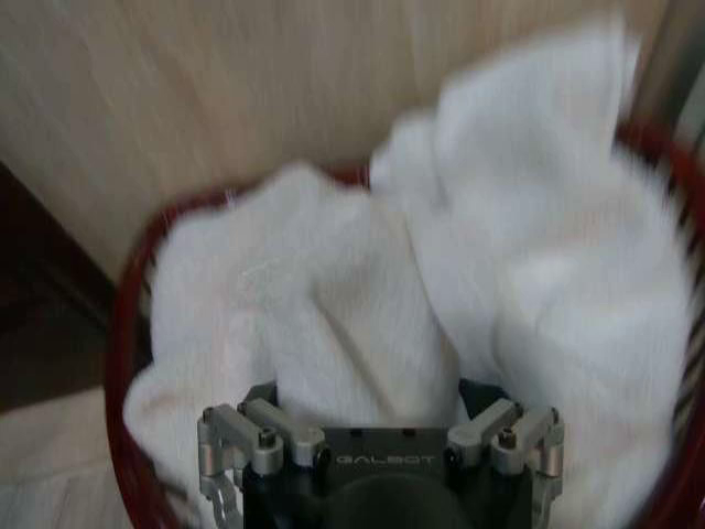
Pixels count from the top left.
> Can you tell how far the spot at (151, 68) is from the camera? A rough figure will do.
237 mm from the camera.
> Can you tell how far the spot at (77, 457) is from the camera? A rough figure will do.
661 mm from the camera.
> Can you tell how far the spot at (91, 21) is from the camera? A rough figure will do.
218 mm from the camera.
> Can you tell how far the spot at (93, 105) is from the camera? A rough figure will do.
248 mm from the camera.
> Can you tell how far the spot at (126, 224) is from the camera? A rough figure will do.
312 mm from the camera.
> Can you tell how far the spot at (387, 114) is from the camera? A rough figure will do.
272 mm from the camera.
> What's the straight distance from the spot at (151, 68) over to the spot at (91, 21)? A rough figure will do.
I get 35 mm.
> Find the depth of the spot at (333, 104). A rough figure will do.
264 mm from the camera.
